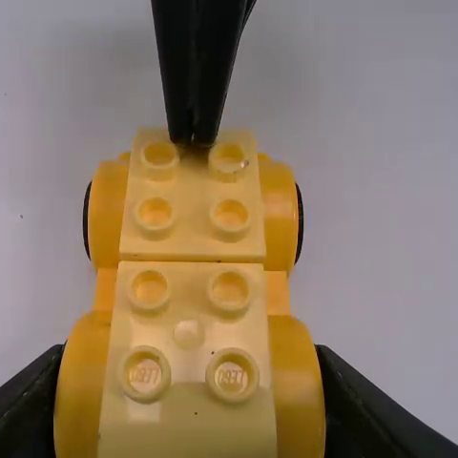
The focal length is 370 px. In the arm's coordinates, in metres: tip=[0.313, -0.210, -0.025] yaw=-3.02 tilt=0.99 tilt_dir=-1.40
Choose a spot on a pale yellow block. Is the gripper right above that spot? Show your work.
Pale yellow block: pixel (174, 401)
Going straight down, the gripper lands at: (185, 367)
Gap right in the picture ≈ 0.000 m
Gap up in the picture ≈ -0.010 m
Picture right, in the arm's axes = (cos(yaw), sin(yaw)) = (cos(-3.02), sin(-3.02)) = (-0.993, -0.121)
Picture up, in the arm's axes = (-sin(yaw), cos(yaw)) = (0.121, -0.993)
Move = gap right × picture right + gap up × picture up = 0.000 × (-0.993, -0.121) + (-0.010) × (0.121, -0.993) = (-0.001, 0.010) m
Goal = tip + move = (0.313, -0.210) + (-0.001, 0.010) = (0.312, -0.200) m
Length of the move = √((-0.001)² + 0.010²) = 0.010 m
Lined up (within 0.02 m)? 0.010 < 0.02, so yes
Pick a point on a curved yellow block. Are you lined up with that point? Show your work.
Curved yellow block: pixel (297, 377)
Going straight down, the gripper lands at: (185, 367)
Gap right in the picture ≈ 0.025 m
Gap up in the picture ≈ -0.005 m
Picture right, in the arm's axes = (cos(yaw), sin(yaw)) = (cos(-3.02), sin(-3.02)) = (-0.993, -0.121)
Picture up, in the arm's axes = (-sin(yaw), cos(yaw)) = (0.121, -0.993)
Move = gap right × picture right + gap up × picture up = 0.025 × (-0.993, -0.121) + (-0.005) × (0.121, -0.993) = (-0.025, 0.002) m
Goal = tip + move = (0.313, -0.210) + (-0.025, 0.002) = (0.288, -0.208) m
Length of the move = √((-0.025)² + 0.002²) = 0.025 m
Lined up (within 0.02 m)? 0.025 ≥ 0.02, so no
